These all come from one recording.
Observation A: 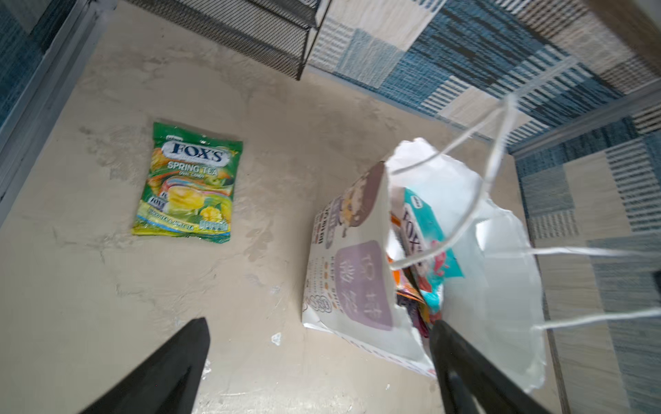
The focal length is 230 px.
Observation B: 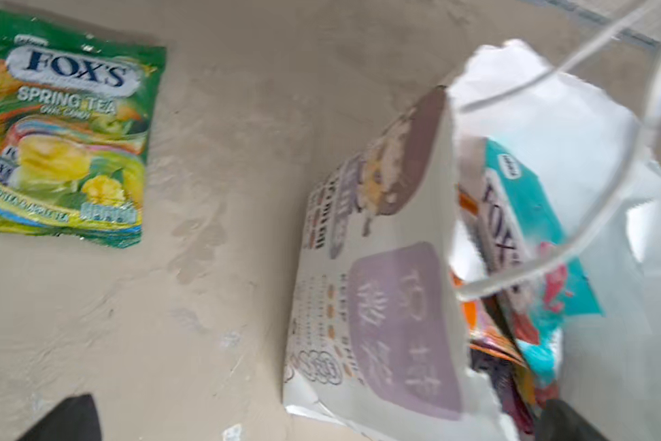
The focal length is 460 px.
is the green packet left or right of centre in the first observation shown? left
